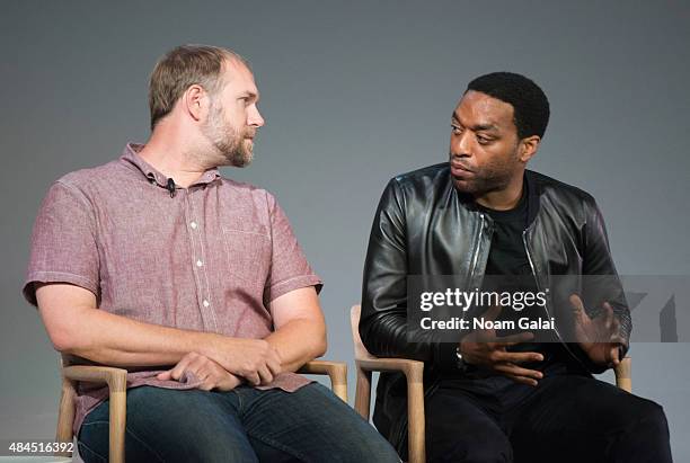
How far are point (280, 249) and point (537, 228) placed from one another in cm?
107

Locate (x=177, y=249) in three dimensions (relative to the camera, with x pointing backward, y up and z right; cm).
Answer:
(-596, -5, -44)

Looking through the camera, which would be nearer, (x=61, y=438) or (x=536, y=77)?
(x=61, y=438)

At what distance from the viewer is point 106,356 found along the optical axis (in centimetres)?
560

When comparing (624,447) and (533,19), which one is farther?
(533,19)

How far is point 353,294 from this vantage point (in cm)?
935

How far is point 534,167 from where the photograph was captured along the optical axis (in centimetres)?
948

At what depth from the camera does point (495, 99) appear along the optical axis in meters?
6.99

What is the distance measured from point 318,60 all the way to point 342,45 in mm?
117

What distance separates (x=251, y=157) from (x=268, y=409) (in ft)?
3.13

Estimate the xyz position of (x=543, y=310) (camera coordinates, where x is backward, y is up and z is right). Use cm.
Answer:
(-701, -24, 62)

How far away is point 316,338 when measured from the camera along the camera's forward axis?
20.4ft

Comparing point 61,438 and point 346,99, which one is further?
point 346,99

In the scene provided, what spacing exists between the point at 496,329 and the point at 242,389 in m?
1.45

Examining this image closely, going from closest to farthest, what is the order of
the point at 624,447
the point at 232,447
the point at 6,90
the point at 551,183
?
the point at 232,447 < the point at 624,447 < the point at 551,183 < the point at 6,90

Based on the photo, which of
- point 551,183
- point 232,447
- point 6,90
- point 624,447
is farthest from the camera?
point 6,90

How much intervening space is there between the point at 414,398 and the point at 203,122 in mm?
960

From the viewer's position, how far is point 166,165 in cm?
620

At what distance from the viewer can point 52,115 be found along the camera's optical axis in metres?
9.15

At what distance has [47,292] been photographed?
562 centimetres

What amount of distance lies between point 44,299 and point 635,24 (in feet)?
15.2

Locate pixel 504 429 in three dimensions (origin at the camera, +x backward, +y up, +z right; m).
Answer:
(-6.56, -0.58, 0.46)

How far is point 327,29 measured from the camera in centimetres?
948
